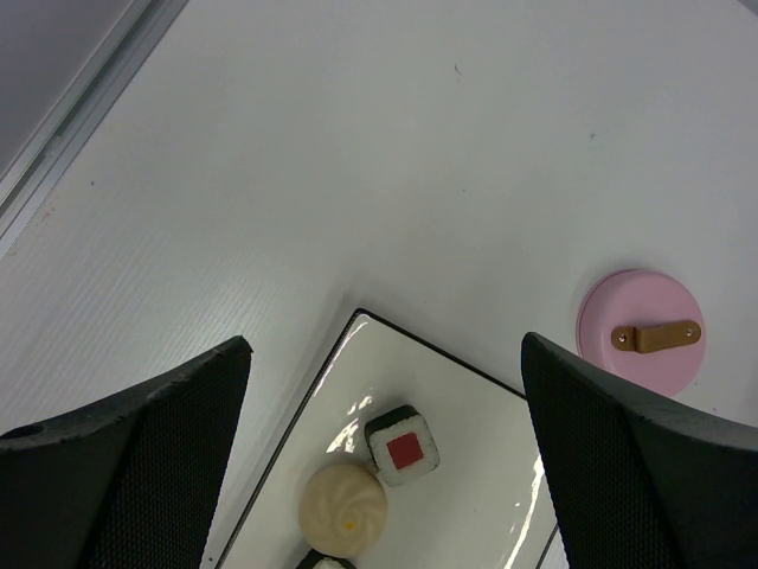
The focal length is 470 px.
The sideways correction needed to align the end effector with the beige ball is 2.5 cm to the left.
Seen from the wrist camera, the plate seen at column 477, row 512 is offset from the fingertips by 7.0 cm to the right.
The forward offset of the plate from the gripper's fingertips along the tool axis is 0.9 cm.
